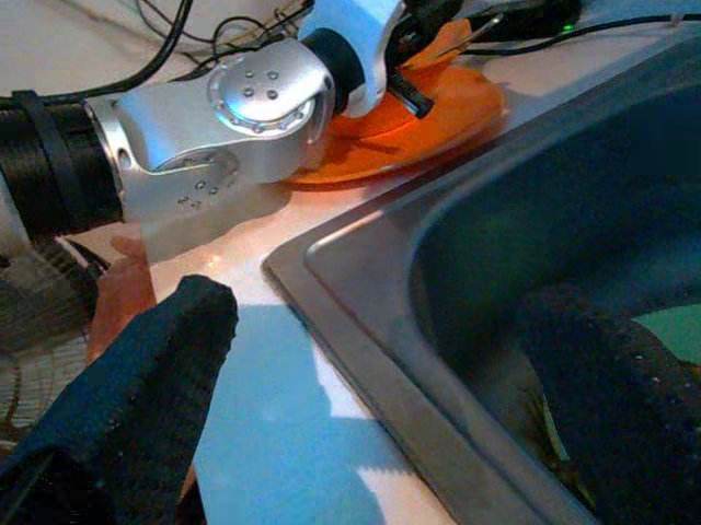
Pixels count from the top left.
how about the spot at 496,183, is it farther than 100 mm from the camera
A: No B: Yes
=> B: Yes
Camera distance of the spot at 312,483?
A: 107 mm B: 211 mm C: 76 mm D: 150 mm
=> D: 150 mm
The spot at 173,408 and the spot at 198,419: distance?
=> 11 mm
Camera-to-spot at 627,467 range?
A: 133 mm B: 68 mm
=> B: 68 mm
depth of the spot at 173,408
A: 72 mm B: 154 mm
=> A: 72 mm
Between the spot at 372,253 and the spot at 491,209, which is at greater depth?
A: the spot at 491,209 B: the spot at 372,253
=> A: the spot at 491,209
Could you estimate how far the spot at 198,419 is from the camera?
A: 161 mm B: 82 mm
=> B: 82 mm
